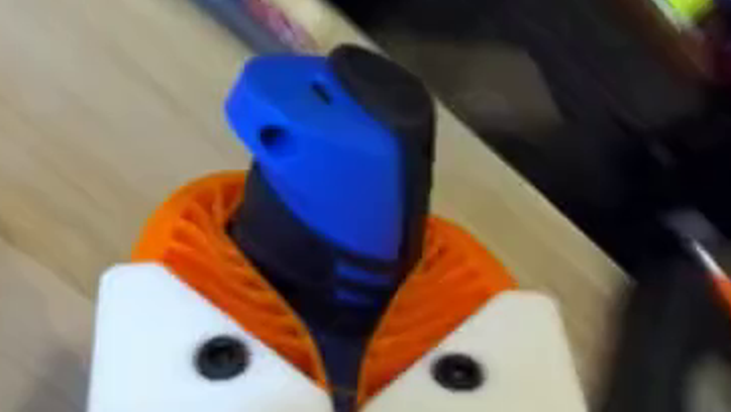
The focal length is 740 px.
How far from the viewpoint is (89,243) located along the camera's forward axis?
0.382m

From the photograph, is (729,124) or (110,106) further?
(729,124)

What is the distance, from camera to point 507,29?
2578 mm

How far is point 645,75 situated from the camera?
312.6 cm

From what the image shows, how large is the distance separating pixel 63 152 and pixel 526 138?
6.755ft

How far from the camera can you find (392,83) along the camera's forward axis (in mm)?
169

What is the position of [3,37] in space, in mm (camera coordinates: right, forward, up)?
(-202, 398, 94)

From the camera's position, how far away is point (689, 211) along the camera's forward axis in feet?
8.120

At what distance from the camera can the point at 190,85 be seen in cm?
46.6

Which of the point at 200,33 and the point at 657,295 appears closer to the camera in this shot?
the point at 200,33

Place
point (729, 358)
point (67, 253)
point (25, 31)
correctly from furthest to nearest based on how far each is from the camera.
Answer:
1. point (729, 358)
2. point (25, 31)
3. point (67, 253)

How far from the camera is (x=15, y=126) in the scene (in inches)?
15.00

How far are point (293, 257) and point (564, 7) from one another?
9.724 feet

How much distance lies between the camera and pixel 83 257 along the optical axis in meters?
0.377

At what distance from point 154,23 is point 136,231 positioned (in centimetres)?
15.0

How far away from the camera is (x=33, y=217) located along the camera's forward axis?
36.8 centimetres

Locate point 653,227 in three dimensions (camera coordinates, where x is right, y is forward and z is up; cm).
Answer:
(97.4, 256.1, -6.9)

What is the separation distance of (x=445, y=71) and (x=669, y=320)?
1492 mm

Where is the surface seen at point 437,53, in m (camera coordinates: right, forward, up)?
(0.199, 2.057, 0.428)

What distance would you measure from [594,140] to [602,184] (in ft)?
0.590

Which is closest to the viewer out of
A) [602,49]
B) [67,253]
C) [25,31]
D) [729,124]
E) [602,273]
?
[67,253]

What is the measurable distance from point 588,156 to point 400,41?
37.39 inches

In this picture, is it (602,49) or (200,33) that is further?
(602,49)
